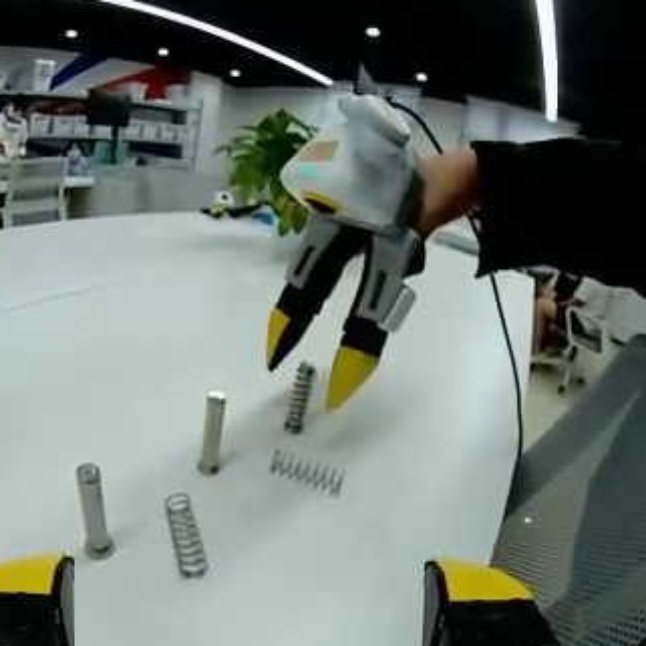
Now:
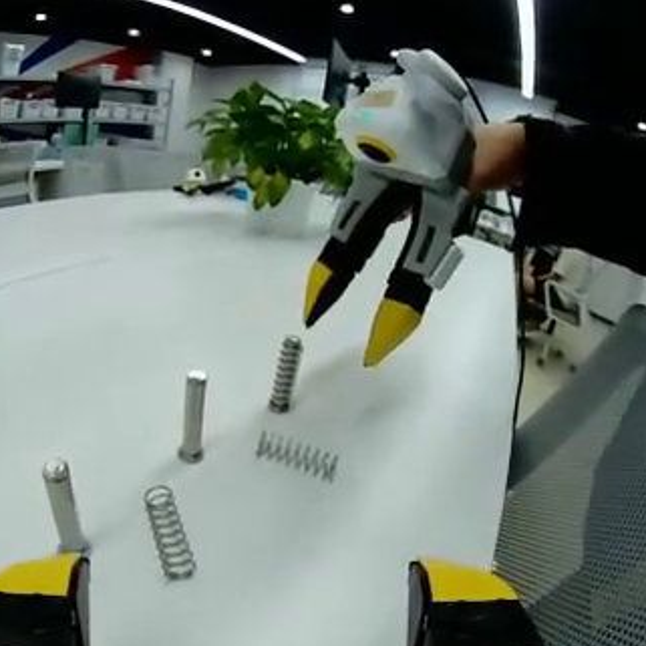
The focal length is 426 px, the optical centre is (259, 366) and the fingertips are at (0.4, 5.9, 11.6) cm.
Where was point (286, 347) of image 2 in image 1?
[301, 372]
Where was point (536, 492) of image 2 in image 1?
[534, 514]
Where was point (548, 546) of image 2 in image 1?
[539, 565]
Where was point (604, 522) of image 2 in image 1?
[592, 541]
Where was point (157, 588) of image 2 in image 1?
[173, 586]
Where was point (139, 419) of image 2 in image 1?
[161, 433]
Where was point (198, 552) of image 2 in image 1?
[211, 555]
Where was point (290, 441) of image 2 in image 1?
[301, 459]
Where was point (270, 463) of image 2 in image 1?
[282, 479]
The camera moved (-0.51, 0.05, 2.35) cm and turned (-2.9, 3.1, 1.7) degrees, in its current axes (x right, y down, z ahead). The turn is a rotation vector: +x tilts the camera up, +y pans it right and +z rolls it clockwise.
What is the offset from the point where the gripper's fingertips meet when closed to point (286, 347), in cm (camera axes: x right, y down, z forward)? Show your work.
In image 1: (301, 372)
Lens distortion: small
Without the rotation = (301, 372) rotated by (2.9, -3.1, -1.7) degrees = (278, 350)
Parallax in x = 278 − 286 = -8 px, too small to triangulate
Depth ≈ 29.3 cm
Right of the camera = (x − centre x) × depth / focal length = (286 − 259) × 29.3 / 426 = 1.9 cm
Down from the camera = (y − centre y) × depth / focal length = (347 − 366) × 29.3 / 426 = -1.3 cm
Offset = (right, down, depth) − fingertips = (1.9, -1.3, 29.3) − (0.4, 5.9, 11.6) = (1.5, -7.2, 17.7) cm
If I closed now, would that point be between the fingertips? no
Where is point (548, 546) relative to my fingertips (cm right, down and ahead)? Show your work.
In image 1: (539, 565)
Lens distortion: large, but it mostly cancels out here
Without the rotation = (539, 565) rotated by (2.9, -3.1, -1.7) degrees = (507, 526)
Parallax in x = 507 − 548 = -41 px
Pixels from centre = 507 − 259 = 248 px
Depth = (focal length × move right − pixels from centre × move ahead) / parallax = (426 × (-0.51) − 248 × 2.35) / (-41) = (-217.26 − 582.8) / (-41) = -800.06 / (-41) = 19.5 cm
Right of the camera ≈ 17.3 cm
Down from the camera ≈ 10.8 cm
Offset = (right, down, depth) − fingertips = (17.3, 10.8, 19.5) − (0.4, 5.9, 11.6) = (16.9, 4.9, 7.9) cm
If I closed now, would that point be between the fingertips? no
